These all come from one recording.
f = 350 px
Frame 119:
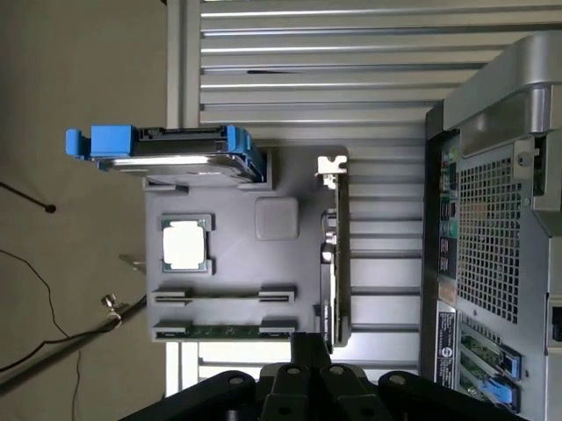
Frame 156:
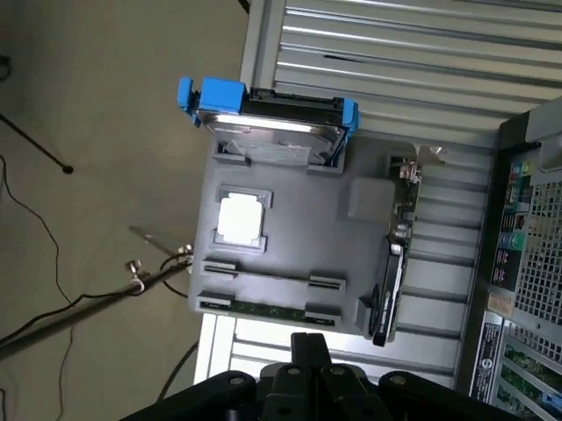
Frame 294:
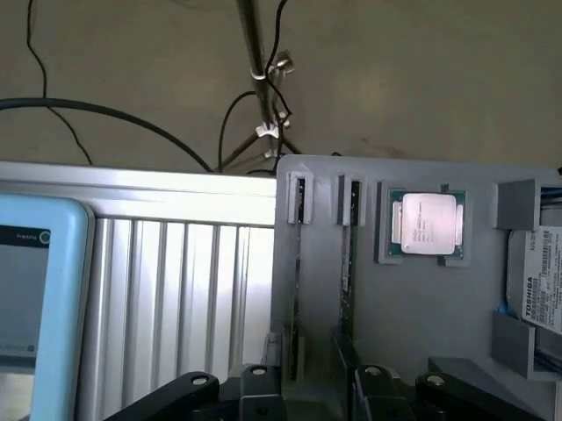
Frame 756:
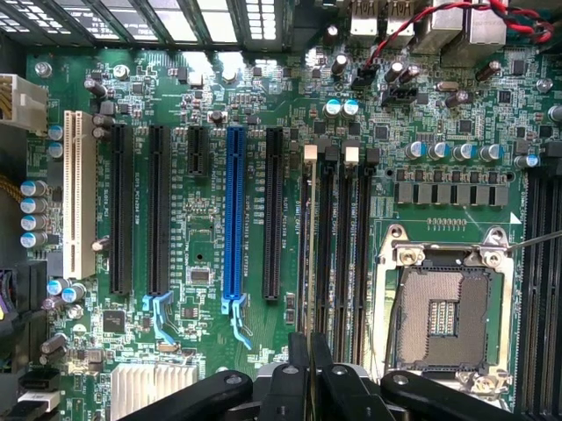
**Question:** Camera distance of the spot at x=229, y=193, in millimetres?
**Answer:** ~181 millimeters.

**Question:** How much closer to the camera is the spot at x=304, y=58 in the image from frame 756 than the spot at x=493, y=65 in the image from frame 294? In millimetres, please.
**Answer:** 932 millimeters.

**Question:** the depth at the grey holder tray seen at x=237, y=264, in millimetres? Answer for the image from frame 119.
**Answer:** ~369 millimeters.

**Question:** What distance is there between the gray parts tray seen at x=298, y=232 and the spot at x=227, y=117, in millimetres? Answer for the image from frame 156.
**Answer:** ~172 millimeters.

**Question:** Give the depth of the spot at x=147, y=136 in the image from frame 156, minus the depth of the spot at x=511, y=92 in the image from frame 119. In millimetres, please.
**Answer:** 1042 millimeters.

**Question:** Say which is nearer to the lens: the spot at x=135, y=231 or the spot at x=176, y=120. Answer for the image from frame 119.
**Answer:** The spot at x=176, y=120.

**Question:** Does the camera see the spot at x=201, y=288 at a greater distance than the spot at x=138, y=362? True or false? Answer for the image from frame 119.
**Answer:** False.

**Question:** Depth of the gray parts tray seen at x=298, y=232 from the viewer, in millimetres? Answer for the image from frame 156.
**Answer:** ~366 millimeters.

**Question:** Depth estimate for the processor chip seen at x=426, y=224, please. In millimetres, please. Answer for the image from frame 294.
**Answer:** ~238 millimeters.

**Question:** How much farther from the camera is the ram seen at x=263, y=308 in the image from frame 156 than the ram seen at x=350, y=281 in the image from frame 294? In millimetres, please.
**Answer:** 121 millimeters.

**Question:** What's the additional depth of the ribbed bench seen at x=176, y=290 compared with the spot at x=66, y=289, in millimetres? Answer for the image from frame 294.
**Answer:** ~35 millimeters.

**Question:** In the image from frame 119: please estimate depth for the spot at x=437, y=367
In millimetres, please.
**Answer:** ~347 millimeters.

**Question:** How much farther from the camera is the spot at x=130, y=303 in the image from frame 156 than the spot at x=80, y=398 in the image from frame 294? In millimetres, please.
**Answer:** 995 millimeters.

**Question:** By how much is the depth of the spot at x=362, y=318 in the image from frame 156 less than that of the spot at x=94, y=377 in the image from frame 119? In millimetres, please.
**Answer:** 922 millimeters.

